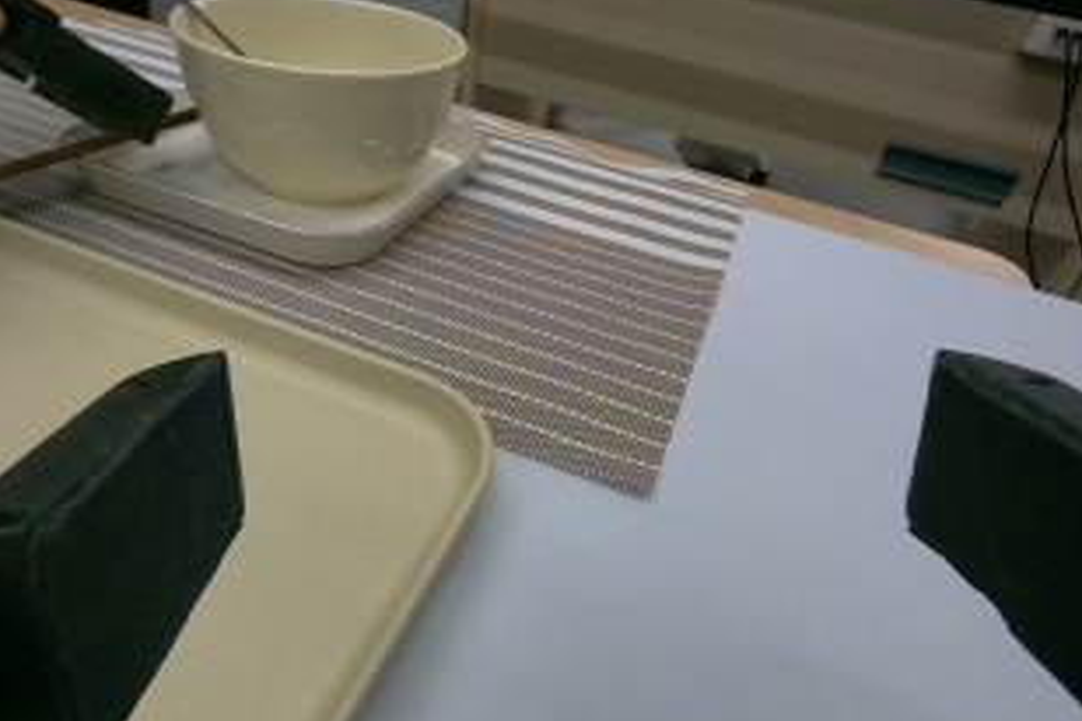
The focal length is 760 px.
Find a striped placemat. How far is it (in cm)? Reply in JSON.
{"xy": [541, 295], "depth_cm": 29.8}
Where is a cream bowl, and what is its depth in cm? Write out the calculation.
Pixel: (323, 106)
Edges: (194, 98), (449, 98)
Apparent size = 449 - 194 = 255 px
Physical size ~ 9.9 cm
Depth = focal length * physical size / apparent size = 760 * 9.9 / 255 = 29.5 cm
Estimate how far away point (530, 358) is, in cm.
26.3
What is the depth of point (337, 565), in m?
0.178
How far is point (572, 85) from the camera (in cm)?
146.8
